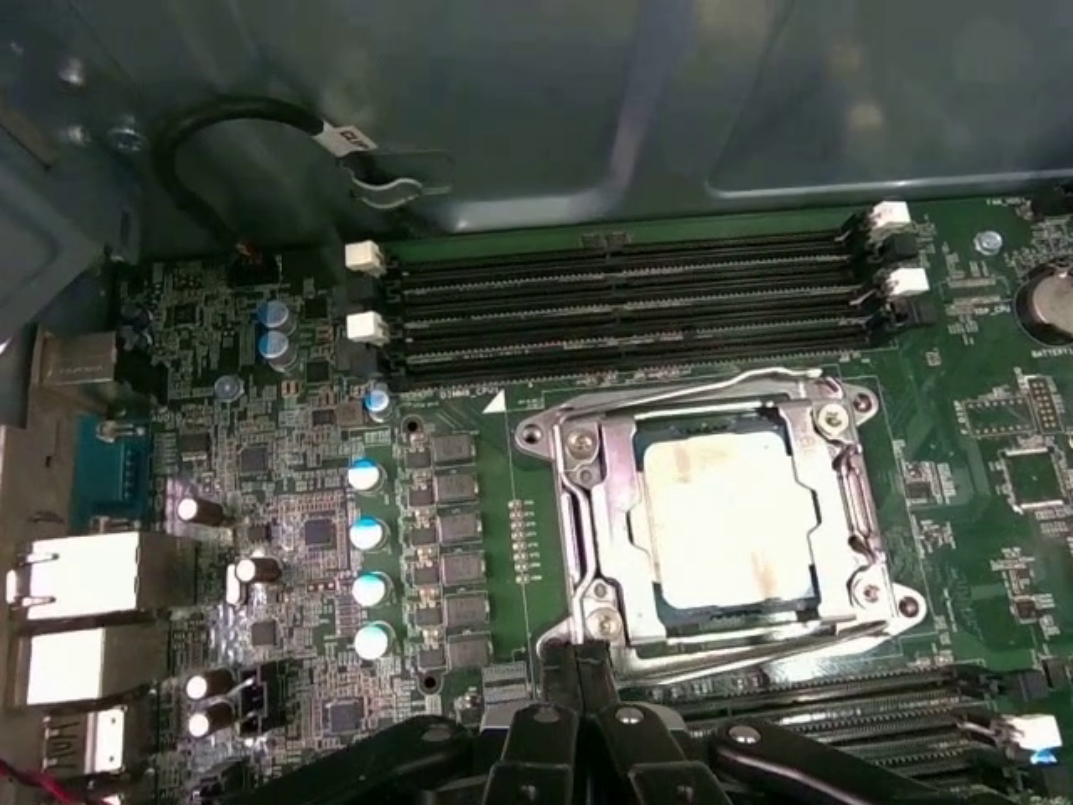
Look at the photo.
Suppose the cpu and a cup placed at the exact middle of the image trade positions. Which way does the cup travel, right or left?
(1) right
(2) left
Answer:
1
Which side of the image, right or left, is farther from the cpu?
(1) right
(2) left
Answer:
2
